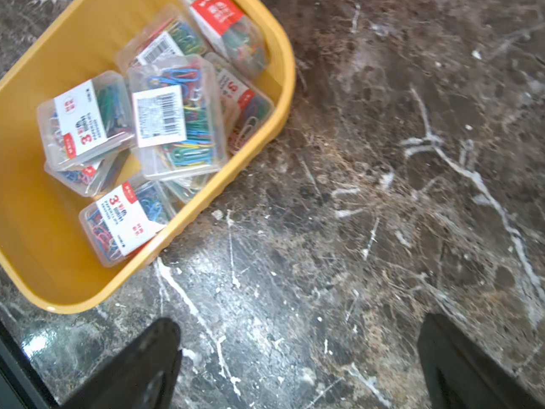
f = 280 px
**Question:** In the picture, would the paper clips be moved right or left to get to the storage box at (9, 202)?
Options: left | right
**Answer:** left

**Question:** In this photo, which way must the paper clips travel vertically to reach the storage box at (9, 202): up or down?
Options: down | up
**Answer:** down

